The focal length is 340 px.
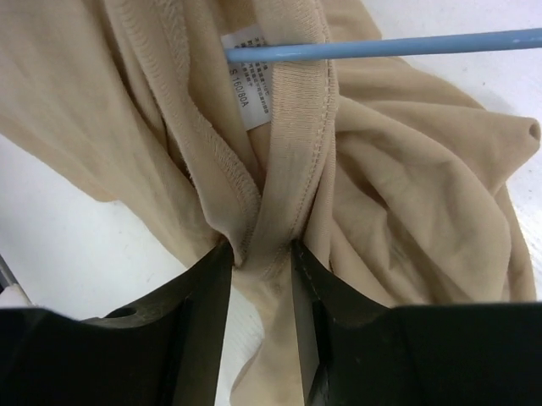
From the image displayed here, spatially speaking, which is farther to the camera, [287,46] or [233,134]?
[233,134]

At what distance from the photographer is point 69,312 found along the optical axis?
0.973ft

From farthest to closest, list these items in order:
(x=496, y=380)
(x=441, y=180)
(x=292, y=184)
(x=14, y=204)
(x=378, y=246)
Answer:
(x=14, y=204), (x=378, y=246), (x=441, y=180), (x=292, y=184), (x=496, y=380)

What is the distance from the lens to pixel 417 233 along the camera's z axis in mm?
182

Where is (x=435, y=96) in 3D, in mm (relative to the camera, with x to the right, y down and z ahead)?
(100, -67, 203)

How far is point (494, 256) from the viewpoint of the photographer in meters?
0.163

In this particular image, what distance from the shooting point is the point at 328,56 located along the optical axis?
0.103 metres

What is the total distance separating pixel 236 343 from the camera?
253 mm

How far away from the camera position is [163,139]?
0.428ft

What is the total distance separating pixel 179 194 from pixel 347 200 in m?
0.105

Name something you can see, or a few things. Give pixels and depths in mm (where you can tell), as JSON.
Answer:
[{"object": "label", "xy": [250, 77], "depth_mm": 123}, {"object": "hanger", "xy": [381, 44]}]

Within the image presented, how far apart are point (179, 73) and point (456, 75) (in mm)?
204

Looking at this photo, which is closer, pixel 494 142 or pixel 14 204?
pixel 494 142

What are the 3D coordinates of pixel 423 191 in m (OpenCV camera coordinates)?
(0.080, -0.007, 0.177)

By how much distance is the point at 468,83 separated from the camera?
227mm

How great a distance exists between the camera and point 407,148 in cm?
17.3

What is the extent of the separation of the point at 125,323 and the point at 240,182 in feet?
0.268

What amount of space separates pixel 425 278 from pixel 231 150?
0.135 metres
